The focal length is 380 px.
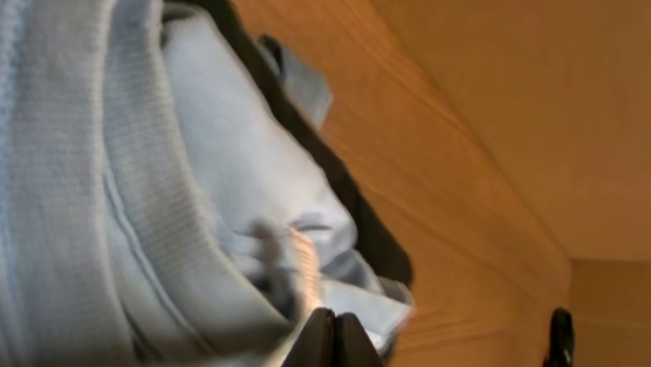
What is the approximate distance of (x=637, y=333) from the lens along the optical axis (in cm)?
97.7

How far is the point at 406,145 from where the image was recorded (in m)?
0.414

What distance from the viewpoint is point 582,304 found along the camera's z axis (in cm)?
107.5

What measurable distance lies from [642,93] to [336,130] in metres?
0.336

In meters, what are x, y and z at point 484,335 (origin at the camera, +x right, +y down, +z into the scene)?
(0.254, 0.244, 0.594)

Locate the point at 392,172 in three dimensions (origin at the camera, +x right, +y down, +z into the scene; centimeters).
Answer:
(7.0, -1.1, 39.4)

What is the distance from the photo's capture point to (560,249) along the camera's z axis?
3.251ft

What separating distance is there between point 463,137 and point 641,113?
0.198m

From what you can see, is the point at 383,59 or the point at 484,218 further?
the point at 484,218

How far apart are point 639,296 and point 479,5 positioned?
1087 mm

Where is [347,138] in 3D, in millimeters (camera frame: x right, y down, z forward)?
(19, -40, 340)

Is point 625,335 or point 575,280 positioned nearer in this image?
point 625,335

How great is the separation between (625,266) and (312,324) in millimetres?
1302

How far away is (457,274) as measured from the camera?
1.690 feet

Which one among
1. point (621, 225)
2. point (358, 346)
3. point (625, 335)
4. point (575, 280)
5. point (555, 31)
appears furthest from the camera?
point (575, 280)

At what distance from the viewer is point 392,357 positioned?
1.315ft

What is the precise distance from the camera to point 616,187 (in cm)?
62.1

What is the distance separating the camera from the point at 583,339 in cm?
104.5

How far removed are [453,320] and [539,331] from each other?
48.5 centimetres

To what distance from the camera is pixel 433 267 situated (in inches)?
18.23

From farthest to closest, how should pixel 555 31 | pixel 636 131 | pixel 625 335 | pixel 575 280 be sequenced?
pixel 575 280
pixel 625 335
pixel 636 131
pixel 555 31

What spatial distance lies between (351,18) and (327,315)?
1.015 ft

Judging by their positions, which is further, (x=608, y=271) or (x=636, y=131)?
(x=608, y=271)
